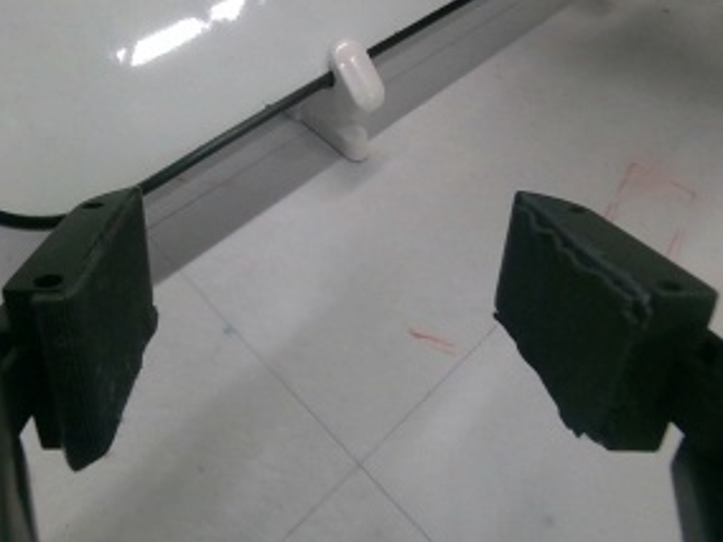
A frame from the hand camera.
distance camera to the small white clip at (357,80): 17cm
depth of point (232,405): 14cm
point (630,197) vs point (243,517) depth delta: 8cm
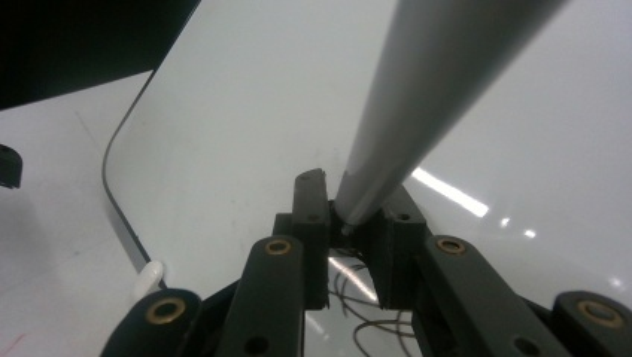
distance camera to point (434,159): 12cm
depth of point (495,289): 6cm
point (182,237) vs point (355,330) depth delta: 5cm
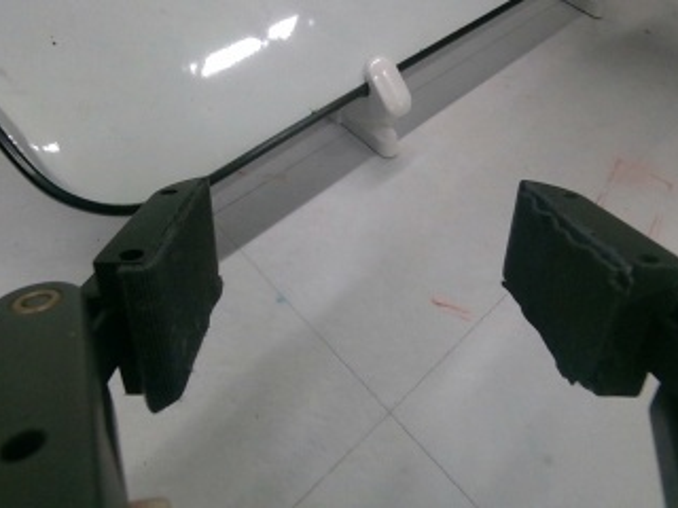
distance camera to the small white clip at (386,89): 16cm
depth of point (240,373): 14cm
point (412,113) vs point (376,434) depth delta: 7cm
